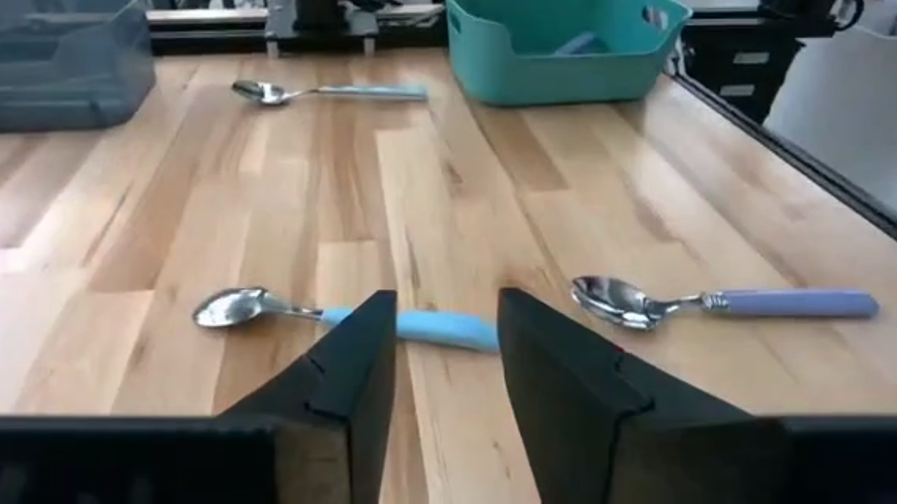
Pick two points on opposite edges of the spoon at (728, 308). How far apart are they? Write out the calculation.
True size ≈ 15.7 cm
Edges: (578, 300), (869, 316)
Apparent size = √((869 − 578)² + (316 − 300)²) = 291 px
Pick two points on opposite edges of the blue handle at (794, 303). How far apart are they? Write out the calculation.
True size ≈ 7.9 cm
Edges: (729, 303), (877, 303)
Apparent size = 877 − 729 = 148 px
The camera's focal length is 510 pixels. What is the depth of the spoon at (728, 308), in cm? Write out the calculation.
Distance from the camera = focal length × true size / apparent size = 510 × 15.7 / 291 = 27.5 cm
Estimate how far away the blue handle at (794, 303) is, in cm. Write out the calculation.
Distance from the camera = focal length × true size / apparent size = 510 × 7.9 / 148 = 27.2 cm
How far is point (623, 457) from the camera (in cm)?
5.9
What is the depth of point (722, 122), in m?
0.446
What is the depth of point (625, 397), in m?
0.062
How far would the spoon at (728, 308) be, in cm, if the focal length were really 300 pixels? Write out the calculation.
Distance from the camera = focal length × true size / apparent size = 300 × 15.7 / 291 = 16.2 cm
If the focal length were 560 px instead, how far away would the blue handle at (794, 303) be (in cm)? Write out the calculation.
Distance from the camera = focal length × true size / apparent size = 560 × 7.9 / 148 = 29.9 cm
